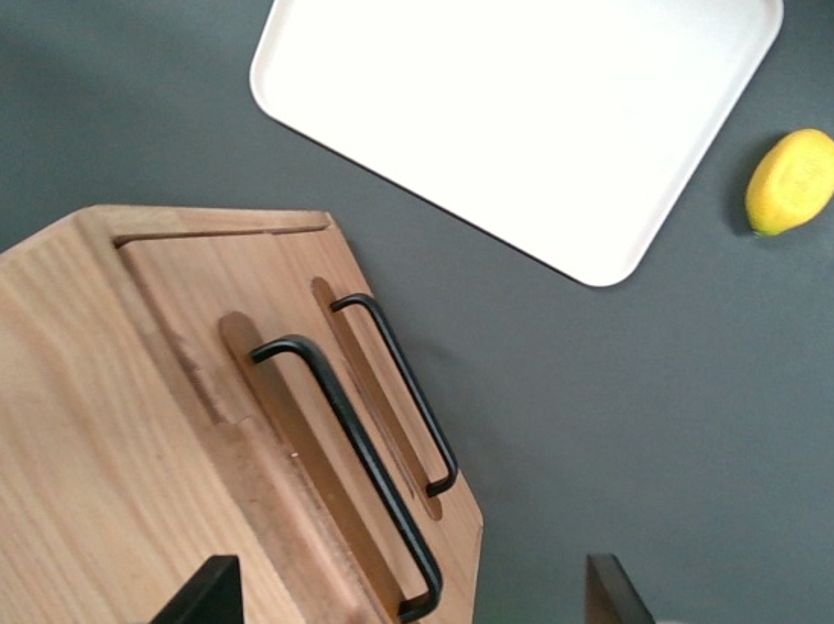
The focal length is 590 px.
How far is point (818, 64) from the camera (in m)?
0.458
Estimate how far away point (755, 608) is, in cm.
58.7
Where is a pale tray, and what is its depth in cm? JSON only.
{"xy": [529, 108], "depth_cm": 49.4}
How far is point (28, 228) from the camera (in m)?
0.588
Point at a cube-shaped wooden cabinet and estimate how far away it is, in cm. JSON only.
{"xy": [73, 454], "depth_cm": 24.8}
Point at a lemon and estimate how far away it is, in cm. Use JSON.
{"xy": [792, 179], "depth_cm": 44.8}
